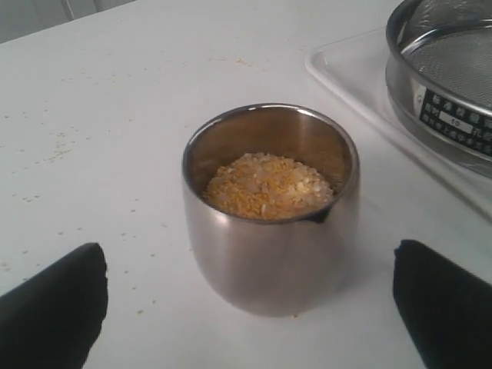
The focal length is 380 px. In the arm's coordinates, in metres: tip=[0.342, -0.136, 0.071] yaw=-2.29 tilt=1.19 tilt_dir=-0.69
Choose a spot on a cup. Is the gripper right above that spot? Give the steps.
Cup: at (272, 268)
Spot straight below the gripper: (256, 357)
Error right in the picture ≈ 0.007 m
Error up in the picture ≈ 0.013 m
Picture right, in the arm's axes = (cos(yaw), sin(yaw)) = (cos(-2.29), sin(-2.29)) = (-0.659, -0.752)
Picture up, in the arm's axes = (-sin(yaw), cos(yaw)) = (0.752, -0.659)
Move = error right · picture right + error up · picture up = 0.007 · (-0.659, -0.752) + 0.013 · (0.752, -0.659) = (0.005, -0.014) m
Target = tip + move = (0.342, -0.136) + (0.005, -0.014) = (0.347, -0.150) m
Length of the move = √(0.005² + (-0.014)²) = 0.015 m
Lined up (within 0.02 m)? 0.015 < 0.02, so yes
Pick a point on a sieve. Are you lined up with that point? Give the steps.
Sieve: at (440, 38)
Spot straight below the gripper: (256, 357)
Error right in the picture ≈ 0.165 m
Error up in the picture ≈ 0.256 m
Picture right, in the arm's axes = (cos(yaw), sin(yaw)) = (cos(-2.29), sin(-2.29)) = (-0.659, -0.752)
Picture up, in the arm's axes = (-sin(yaw), cos(yaw)) = (0.752, -0.659)
Move = error right · picture right + error up · picture up = 0.165 · (-0.659, -0.752) + 0.256 · (0.752, -0.659) = (0.084, -0.293) m
Target = tip + move = (0.342, -0.136) + (0.084, -0.293) = (0.426, -0.429) m
Length of the move = √(0.084² + (-0.293)²) = 0.305 m
Lined up (within 0.02 m)? 0.305 ≥ 0.02, so no
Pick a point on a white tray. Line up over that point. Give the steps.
White tray: at (349, 65)
Spot straight below the gripper: (256, 357)
Error right in the picture ≈ 0.084 m
Error up in the picture ≈ 0.236 m
Picture right, in the arm's axes = (cos(yaw), sin(yaw)) = (cos(-2.29), sin(-2.29)) = (-0.659, -0.752)
Picture up, in the arm's axes = (-sin(yaw), cos(yaw)) = (0.752, -0.659)
Move = error right · picture right + error up · picture up = 0.084 · (-0.659, -0.752) + 0.236 · (0.752, -0.659) = (0.122, -0.219) m
Target = tip + move = (0.342, -0.136) + (0.122, -0.219) = (0.464, -0.355) m
Length of the move = √(0.122² + (-0.219)²) = 0.251 m
Lined up before the move (within 0.02 m)? 0.251 ≥ 0.02, so no
